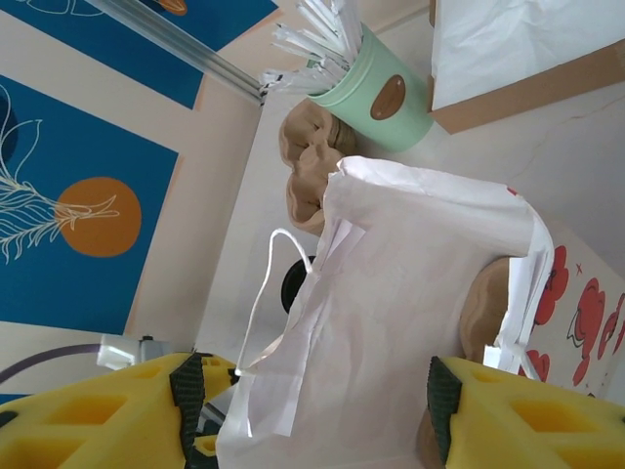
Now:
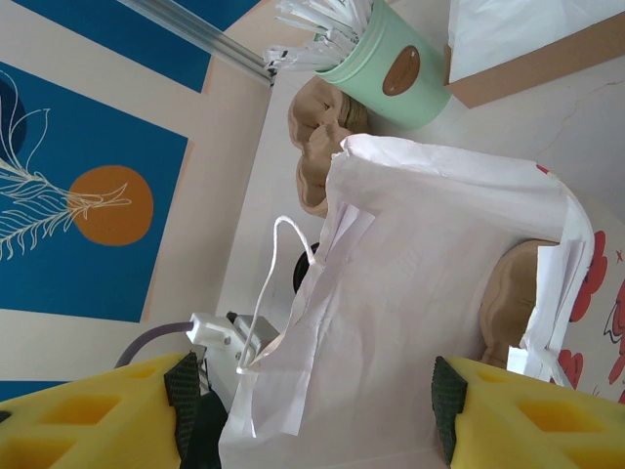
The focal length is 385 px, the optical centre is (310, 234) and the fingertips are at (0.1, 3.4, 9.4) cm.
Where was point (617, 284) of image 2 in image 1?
[578, 294]
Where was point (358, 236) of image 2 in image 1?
[350, 249]
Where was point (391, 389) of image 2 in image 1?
[376, 394]
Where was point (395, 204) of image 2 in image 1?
[383, 220]
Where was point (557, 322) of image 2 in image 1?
[525, 321]
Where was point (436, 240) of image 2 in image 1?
[419, 255]
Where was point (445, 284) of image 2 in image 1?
[428, 296]
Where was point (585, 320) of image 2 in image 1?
[550, 324]
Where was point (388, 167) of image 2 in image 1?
[379, 186]
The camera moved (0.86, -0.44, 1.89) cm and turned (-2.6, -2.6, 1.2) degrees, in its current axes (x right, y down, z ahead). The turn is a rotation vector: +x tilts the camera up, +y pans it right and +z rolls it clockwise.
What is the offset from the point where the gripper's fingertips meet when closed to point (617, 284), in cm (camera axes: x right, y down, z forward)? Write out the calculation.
In image 1: (578, 294)
Lens distortion: small
Without the rotation = (578, 294) rotated by (2.6, 2.6, -1.2) degrees = (604, 272)
Parallax in x = 604 - 617 = -13 px
Pixels from centre = 604 - 310 = 294 px
Depth = (focal length · move right - pixels from centre · move ahead) / parallax = (385 · 0.86 - 294 · 1.89) / (-13) = (331.1 - 555.66) / (-13) = -224.56 / (-13) = 17.3 cm
Right of the camera ≈ 14.0 cm
Down from the camera ≈ 2.3 cm
Offset = (right, down, depth) - fingertips = (14.0, 2.3, 17.3) - (0.1, 3.4, 9.4) = (13.9, -1.1, 7.9) cm
Would closing now pinch that exact spot? no
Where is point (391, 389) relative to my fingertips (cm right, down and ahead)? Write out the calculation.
In image 1: (376, 394)
Lens distortion: small
Without the rotation = (376, 394) rotated by (2.6, 2.6, -1.2) degrees = (396, 374)
Parallax in y = 374 - 389 = -15 px
Pixels from centre = 374 - 234 = 140 px
Depth = (focal length · move down - pixels from centre · move ahead) / parallax = (385 · (-0.44) - 140 · 1.89) / (-15) = (-169.4 - 264.6) / (-15) = -434 / (-15) = 28.9 cm
Right of the camera = (x - centre x) · depth / focal length = (391 - 310) · 28.9 / 385 = 6.1 cm
Down from the camera = (y - centre y) · depth / focal length = (389 - 234) · 28.9 / 385 = 11.6 cm
Offset = (right, down, depth) - fingertips = (6.1, 11.6, 28.9) - (0.1, 3.4, 9.4) = (6.0, 8.2, 19.5) cm
Would closing now pinch that exact spot? no
